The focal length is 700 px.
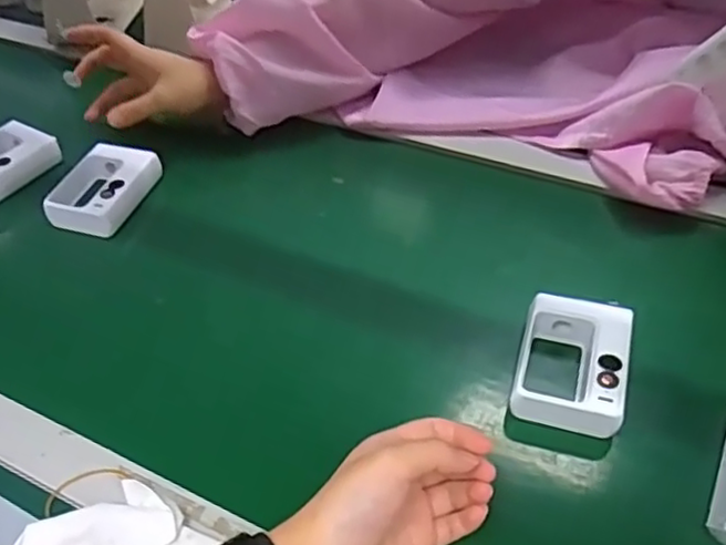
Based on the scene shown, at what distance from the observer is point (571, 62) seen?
75.3 centimetres

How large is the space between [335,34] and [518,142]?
19.2cm

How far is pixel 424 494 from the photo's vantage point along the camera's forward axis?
1.245ft

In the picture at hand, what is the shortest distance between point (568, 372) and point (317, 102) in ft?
1.173

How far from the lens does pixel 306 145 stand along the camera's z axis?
2.220 ft

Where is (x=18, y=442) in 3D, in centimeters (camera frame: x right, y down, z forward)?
(-22.5, 11.1, 42.3)

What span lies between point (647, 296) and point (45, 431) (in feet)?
1.746

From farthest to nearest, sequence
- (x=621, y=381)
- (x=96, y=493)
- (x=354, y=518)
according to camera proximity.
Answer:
(x=621, y=381) → (x=96, y=493) → (x=354, y=518)

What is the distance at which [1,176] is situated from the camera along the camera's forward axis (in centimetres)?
61.7

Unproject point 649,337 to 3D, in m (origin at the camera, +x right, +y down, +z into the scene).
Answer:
(0.263, 0.066, 0.677)

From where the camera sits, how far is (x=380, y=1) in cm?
68.5

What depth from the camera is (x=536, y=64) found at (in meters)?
0.756

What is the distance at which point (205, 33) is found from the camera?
641 millimetres

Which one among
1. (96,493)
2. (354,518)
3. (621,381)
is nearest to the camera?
(354,518)

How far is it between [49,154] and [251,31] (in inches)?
8.56

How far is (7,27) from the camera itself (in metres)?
0.923

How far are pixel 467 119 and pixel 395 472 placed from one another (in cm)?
41.6

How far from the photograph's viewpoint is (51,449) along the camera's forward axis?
1.375 feet

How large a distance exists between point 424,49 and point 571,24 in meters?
0.163

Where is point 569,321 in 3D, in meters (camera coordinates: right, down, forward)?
(0.136, 0.037, 0.486)

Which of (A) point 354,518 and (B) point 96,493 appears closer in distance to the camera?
(A) point 354,518

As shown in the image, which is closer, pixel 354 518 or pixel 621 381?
pixel 354 518
